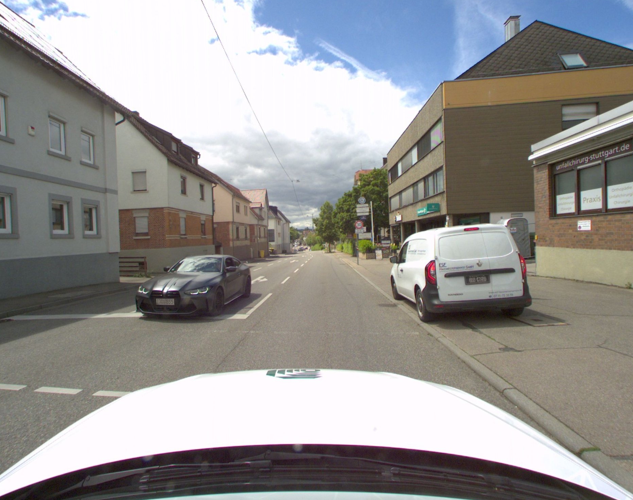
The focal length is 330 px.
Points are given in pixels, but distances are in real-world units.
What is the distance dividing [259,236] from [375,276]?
38286 millimetres

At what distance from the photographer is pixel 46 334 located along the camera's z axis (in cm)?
610

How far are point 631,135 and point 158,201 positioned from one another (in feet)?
71.4

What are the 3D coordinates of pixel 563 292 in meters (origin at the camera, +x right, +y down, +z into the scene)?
(6.05, 1.04, 8.77)

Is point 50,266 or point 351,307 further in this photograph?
point 50,266

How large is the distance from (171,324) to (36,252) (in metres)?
8.10

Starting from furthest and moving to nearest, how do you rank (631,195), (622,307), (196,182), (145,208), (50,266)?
(196,182) > (145,208) > (50,266) > (631,195) > (622,307)

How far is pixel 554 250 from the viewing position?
11.6 m

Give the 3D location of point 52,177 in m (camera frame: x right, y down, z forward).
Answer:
(-10.01, -2.71, 11.56)

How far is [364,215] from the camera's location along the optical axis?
105 feet

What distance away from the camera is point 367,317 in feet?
24.0

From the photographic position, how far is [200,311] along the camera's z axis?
7094mm

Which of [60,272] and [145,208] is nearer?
[60,272]

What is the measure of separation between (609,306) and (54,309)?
13.6 m

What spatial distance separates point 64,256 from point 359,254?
29.1 m

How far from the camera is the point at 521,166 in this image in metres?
20.5

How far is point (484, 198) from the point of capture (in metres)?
20.6

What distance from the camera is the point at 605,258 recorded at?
380 inches

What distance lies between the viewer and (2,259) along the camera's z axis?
959 centimetres

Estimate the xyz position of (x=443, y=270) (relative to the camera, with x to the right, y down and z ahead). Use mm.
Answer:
(2236, 352, 6135)

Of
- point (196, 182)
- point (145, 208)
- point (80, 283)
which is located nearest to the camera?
point (80, 283)

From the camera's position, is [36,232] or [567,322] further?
[36,232]

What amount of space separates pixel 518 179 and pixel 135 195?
23733 millimetres
